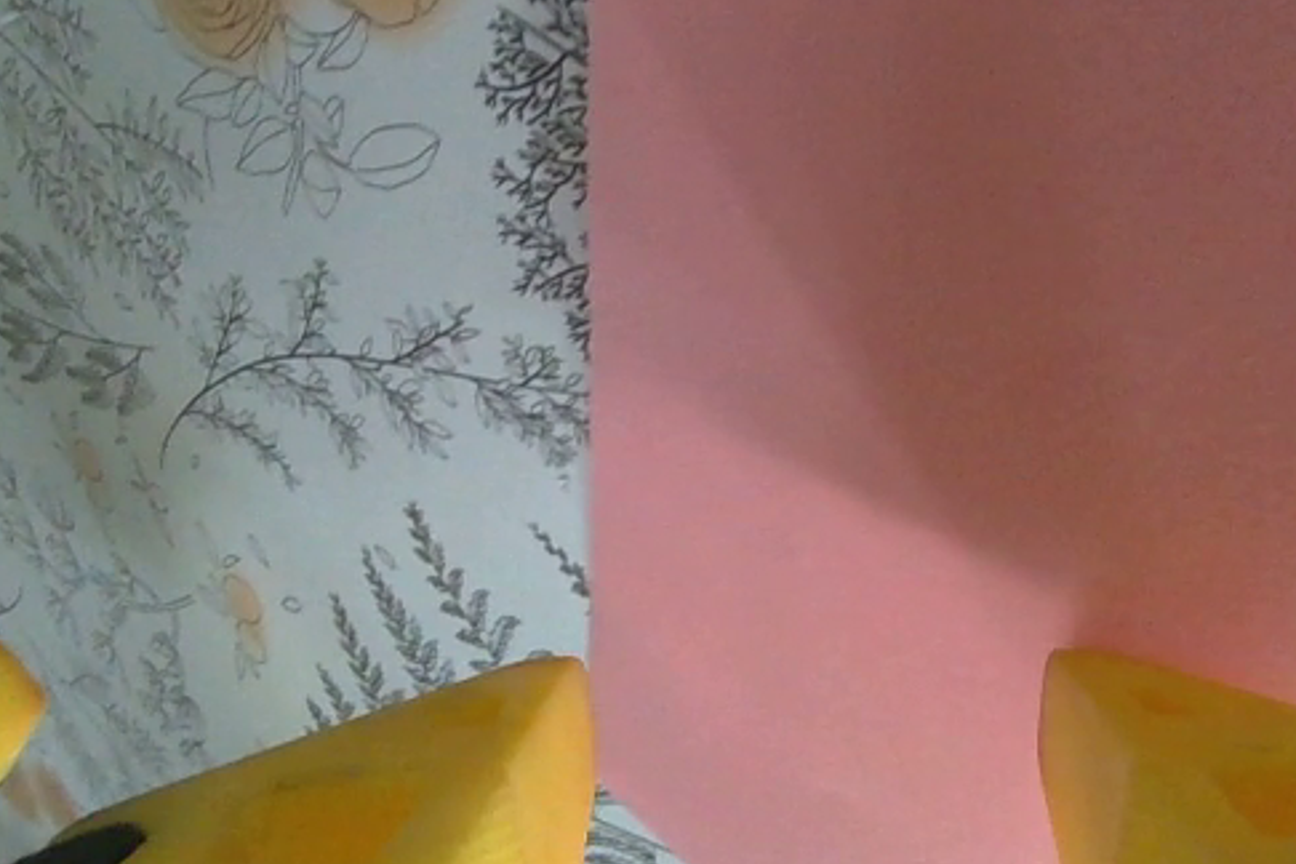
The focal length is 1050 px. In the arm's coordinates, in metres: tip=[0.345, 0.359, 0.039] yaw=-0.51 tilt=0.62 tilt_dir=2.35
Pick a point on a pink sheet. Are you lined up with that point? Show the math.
Pink sheet: at (1121, 201)
Going straight down, the gripper lands at: (931, 595)
Error right in the image: about 0.018 m
Error up in the image: about 0.044 m
Image right, in the arm's axes = (cos(yaw), sin(yaw)) = (cos(-0.51), sin(-0.51)) = (0.873, -0.488)
Image up, in the arm's axes = (-sin(yaw), cos(yaw)) = (0.488, 0.873)
Move = error right * image right + error up * image up = 0.018 * (0.873, -0.488) + 0.044 * (0.488, 0.873) = (0.037, 0.030) m
Goal = tip + move = (0.345, 0.359) + (0.037, 0.030) = (0.382, 0.389) m
Length of the move = sqrt(0.037^2 + 0.030^2) = 0.048 m
Lined up (within 0.02 m)? 0.048 >= 0.02, so no
